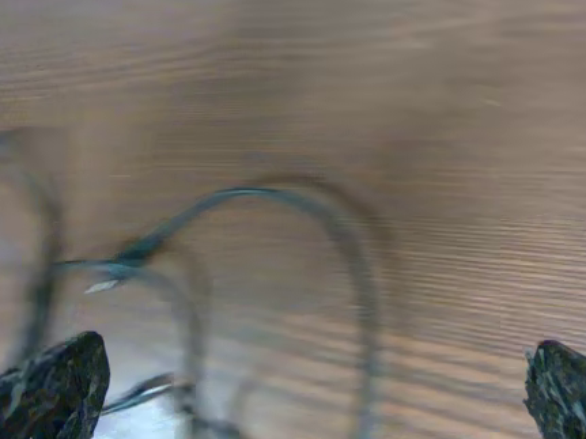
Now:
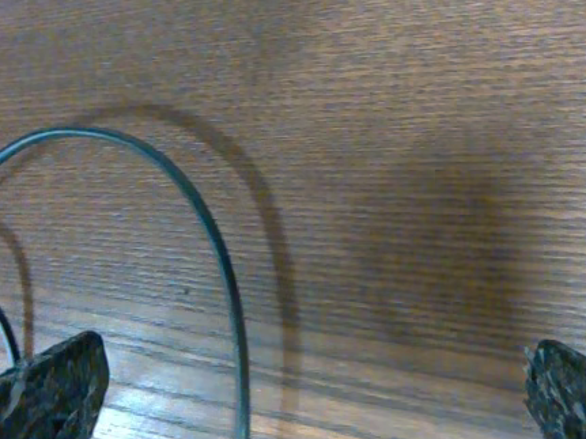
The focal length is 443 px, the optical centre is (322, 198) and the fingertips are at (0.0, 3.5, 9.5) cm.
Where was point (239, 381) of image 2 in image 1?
[363, 374]
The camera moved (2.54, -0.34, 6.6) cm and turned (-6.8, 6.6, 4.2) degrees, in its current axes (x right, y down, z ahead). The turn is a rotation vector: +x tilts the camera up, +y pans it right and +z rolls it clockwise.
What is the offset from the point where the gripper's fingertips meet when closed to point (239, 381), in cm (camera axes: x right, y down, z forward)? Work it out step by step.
In image 1: (363, 374)
Lens distortion: small
Without the rotation = (363, 374) rotated by (6.8, -6.6, -4.2) degrees = (322, 313)
Parallax in x = 322 - 239 = 83 px
Pixels from centre = 322 - 322 = 0 px
Depth = (focal length * move right - pixels from centre * move ahead) / parallax = (443 * 2.54 - 0 * 6.6) / 83 = (1125.22 - 0) / 83 = 1125.22 / 83 = 13.6 cm
Right of the camera = (x - centre x) * depth / focal length = (239 - 322) * 13.6 / 443 = -2.5 cm
Down from the camera = (y - centre y) * depth / focal length = (381 - 198) * 13.6 / 443 = 5.6 cm
From the fingertips = (right, down, depth) - fingertips = (-2.5, 5.6, 13.6) - (0.0, 3.5, 9.5) = (-2.5, 2.1, 4.1) cm
Is that point where the fingertips would close? no
